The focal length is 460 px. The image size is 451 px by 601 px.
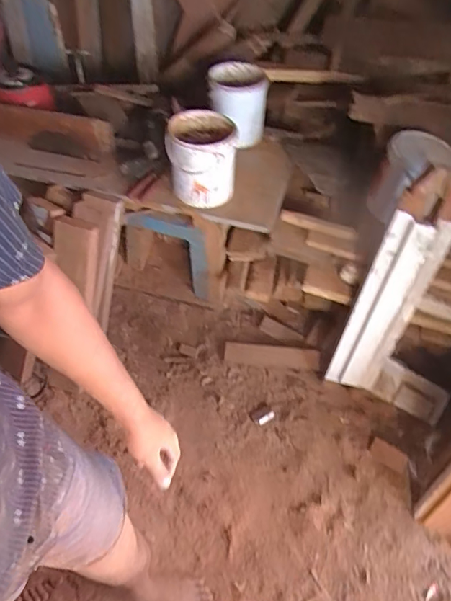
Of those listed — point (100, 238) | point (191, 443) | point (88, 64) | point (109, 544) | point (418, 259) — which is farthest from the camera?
point (88, 64)

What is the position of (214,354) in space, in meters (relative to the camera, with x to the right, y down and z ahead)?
(-0.039, 0.188, 1.603)

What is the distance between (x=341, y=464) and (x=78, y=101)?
142.8 cm

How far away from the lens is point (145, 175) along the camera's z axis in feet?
4.366

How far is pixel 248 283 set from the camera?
148.3 centimetres

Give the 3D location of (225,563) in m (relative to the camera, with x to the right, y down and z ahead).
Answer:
(0.001, 0.731, 1.267)

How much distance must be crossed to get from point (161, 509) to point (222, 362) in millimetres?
502

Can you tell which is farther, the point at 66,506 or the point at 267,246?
the point at 267,246

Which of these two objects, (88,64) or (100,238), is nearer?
(100,238)

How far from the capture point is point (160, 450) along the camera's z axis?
0.671 meters

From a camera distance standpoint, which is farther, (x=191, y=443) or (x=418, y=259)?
(x=191, y=443)

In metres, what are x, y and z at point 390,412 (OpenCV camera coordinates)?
(0.558, 0.380, 1.547)

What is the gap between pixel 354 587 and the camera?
49.47 inches

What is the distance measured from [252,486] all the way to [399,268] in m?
0.772

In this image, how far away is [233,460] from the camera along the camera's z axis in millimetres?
1423

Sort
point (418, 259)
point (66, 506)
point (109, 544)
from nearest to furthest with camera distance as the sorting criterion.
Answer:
point (66, 506)
point (109, 544)
point (418, 259)

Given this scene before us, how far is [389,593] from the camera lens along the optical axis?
1245mm

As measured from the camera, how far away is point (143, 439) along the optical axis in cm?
64.5

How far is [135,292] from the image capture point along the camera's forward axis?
1.698 m

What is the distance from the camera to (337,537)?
132.5 cm

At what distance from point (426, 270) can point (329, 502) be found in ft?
2.424

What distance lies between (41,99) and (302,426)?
4.327 ft

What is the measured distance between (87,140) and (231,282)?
61.2cm
